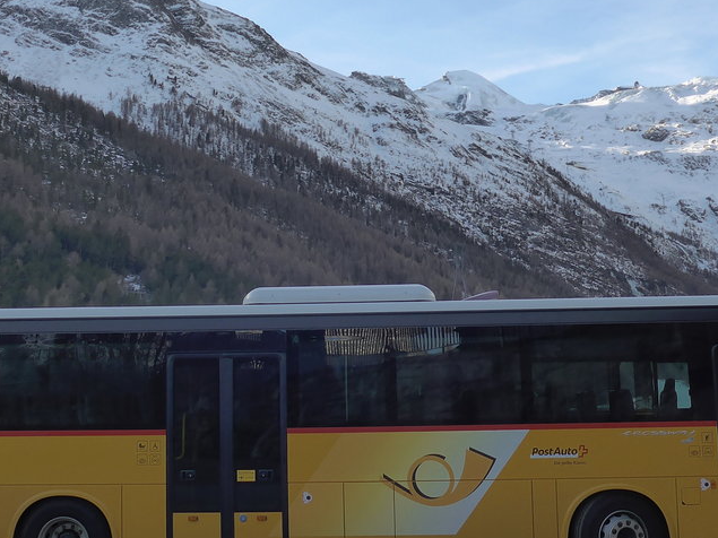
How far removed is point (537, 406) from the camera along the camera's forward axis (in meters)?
13.9

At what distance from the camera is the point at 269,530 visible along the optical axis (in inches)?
536

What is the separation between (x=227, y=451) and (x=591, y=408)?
13.6 feet

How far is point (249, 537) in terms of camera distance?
13599mm

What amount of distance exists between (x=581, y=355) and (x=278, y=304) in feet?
11.5

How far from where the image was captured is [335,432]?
13.8 metres

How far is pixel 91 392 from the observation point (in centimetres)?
1365

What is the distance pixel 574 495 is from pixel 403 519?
1.95 m

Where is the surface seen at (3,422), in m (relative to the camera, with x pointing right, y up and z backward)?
(-4.02, -1.74, -13.56)

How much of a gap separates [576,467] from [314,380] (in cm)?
308

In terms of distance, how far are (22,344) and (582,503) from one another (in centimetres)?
661

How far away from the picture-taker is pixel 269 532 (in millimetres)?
13612

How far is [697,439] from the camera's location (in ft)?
46.1

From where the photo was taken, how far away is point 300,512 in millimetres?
13680

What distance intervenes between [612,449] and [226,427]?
435 centimetres

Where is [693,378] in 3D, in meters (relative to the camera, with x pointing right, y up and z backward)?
(3.81, -1.24, -14.19)

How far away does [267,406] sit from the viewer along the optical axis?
13797 millimetres

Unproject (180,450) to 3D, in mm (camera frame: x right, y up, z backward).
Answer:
(-2012, -2040, -13620)
